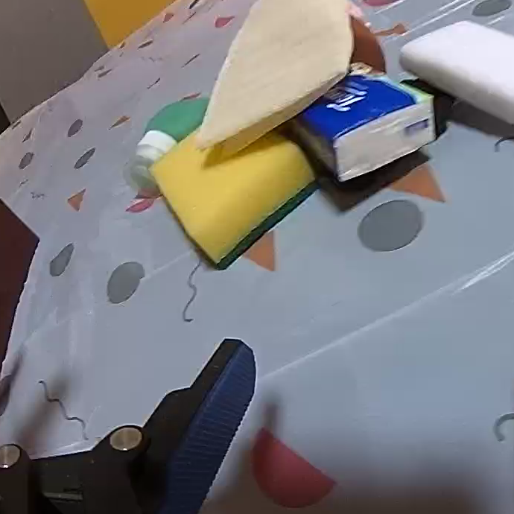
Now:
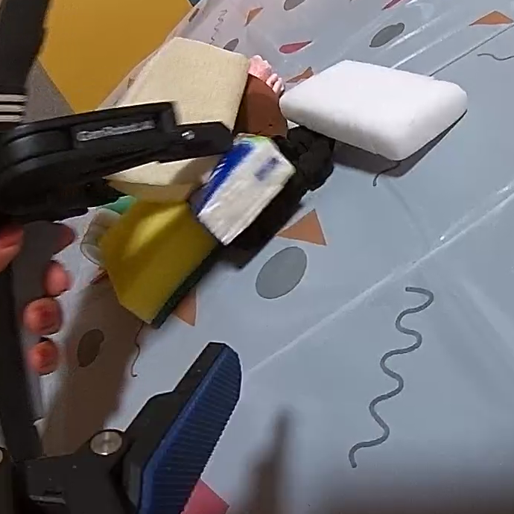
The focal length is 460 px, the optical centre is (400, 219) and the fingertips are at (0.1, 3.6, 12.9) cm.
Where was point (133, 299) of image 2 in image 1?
[204, 231]
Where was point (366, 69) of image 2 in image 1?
[495, 36]
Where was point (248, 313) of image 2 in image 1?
[353, 263]
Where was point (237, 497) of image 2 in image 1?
[343, 471]
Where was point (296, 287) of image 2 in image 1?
[412, 242]
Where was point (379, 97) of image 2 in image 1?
out of view
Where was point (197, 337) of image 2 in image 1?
[277, 287]
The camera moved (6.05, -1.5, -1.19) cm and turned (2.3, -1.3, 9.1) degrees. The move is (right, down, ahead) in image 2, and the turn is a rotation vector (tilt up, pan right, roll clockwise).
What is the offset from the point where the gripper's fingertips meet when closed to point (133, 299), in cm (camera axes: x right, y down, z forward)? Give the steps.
Same point in image 1: (204, 231)
Lens distortion: too large to triangulate
Estimated depth: about 22.4 cm
Right of the camera: about -15.0 cm
Down from the camera: about 4.4 cm
From the fingertips = (right, down, depth) - fingertips = (-15.0, 4.4, 22.4) - (0.1, 3.6, 12.9) = (-15.1, 0.8, 9.5) cm
Between the fingers? no
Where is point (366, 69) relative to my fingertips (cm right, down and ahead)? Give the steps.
Same point in image 1: (495, 36)
Lens distortion: large, but it mostly cancels out here
Corrected for the turn = (495, 36) rotated by (-2.3, 1.3, -9.1) degrees = (476, 43)
Parallax in x = 476 - 366 = 110 px
Pixels from centre = 476 - 400 = 76 px
Depth = (focal length * move right - pixels from centre * move ahead) / parallax = (460 * 6.05 - 76 * (-1.19)) / 110 = (2783 - (-90.44)) / 110 = 2873.44 / 110 = 26.1 cm
Right of the camera: about -2.0 cm
Down from the camera: about -8.9 cm
From the fingertips = (right, down, depth) - fingertips = (-2.0, -8.9, 26.1) - (0.1, 3.6, 12.9) = (-2.1, -12.5, 13.2) cm
Between the fingers? no
